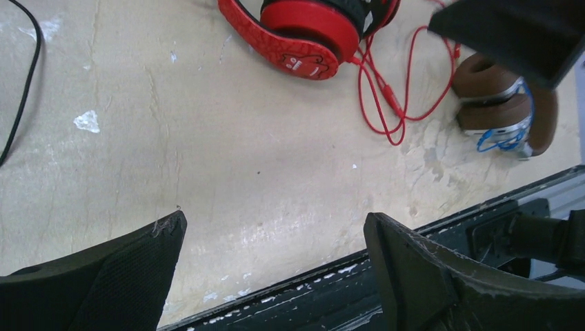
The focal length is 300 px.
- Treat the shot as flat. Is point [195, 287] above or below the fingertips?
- below
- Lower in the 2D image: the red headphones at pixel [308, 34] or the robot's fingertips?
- the robot's fingertips
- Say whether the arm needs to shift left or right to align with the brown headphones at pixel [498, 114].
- right
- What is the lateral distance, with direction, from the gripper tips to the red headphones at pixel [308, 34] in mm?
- 16 mm to the right
